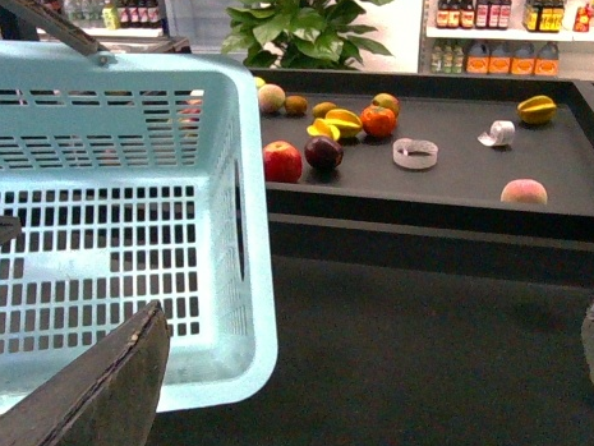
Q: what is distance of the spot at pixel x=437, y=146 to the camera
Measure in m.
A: 1.149
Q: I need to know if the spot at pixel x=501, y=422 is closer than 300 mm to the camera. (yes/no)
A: no
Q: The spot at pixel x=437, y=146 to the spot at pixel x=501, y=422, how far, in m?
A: 0.705
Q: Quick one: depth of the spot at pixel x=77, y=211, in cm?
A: 58.0
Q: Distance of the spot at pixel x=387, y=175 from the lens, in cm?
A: 105.1
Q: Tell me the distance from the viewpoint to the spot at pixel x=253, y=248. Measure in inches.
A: 16.1
